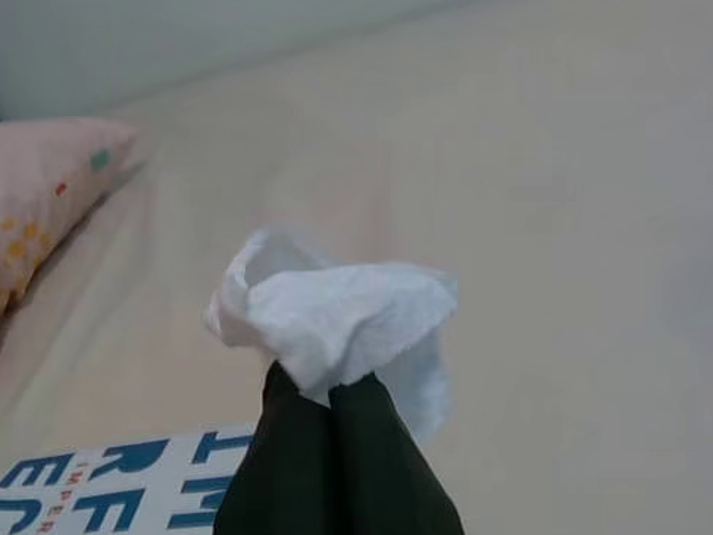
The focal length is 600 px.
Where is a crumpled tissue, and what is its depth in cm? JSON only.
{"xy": [335, 312], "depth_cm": 9.1}
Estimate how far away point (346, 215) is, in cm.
44.0
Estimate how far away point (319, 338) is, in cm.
8.6
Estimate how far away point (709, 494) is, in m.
0.205
